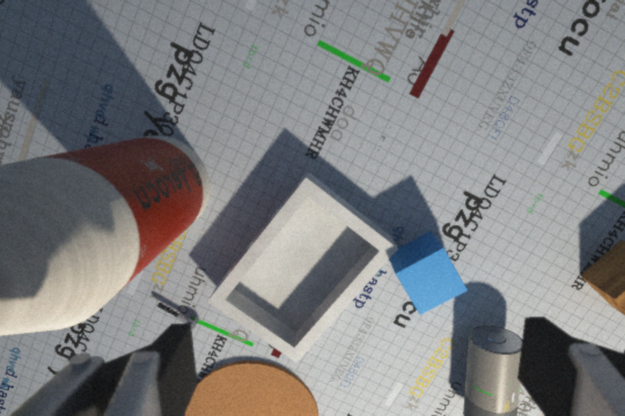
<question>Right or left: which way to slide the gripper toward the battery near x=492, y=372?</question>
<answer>The answer is right.</answer>
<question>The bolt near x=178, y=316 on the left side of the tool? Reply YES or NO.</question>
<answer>YES</answer>
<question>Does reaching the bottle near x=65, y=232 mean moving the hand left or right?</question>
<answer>I'm going with left.</answer>
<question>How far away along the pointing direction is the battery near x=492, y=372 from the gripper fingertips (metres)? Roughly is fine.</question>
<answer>The battery near x=492, y=372: 0.11 metres.</answer>
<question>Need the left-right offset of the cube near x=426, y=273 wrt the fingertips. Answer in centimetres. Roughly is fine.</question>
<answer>Just about 5 centimetres right.</answer>
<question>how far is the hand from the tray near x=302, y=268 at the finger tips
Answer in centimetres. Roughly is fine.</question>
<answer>14 centimetres, roughly.</answer>
